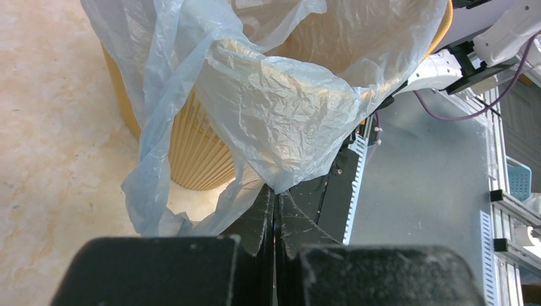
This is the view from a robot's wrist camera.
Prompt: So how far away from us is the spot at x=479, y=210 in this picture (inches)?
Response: Close to 25.5 in.

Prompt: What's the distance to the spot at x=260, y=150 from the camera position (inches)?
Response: Depth: 4.9 in.

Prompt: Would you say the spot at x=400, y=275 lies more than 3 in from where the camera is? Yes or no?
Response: no

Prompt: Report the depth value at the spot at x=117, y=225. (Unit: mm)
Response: About 328 mm from the camera.

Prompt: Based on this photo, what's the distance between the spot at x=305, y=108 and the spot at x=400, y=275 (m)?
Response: Just about 0.094 m.

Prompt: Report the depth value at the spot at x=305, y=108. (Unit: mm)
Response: It's about 119 mm away.

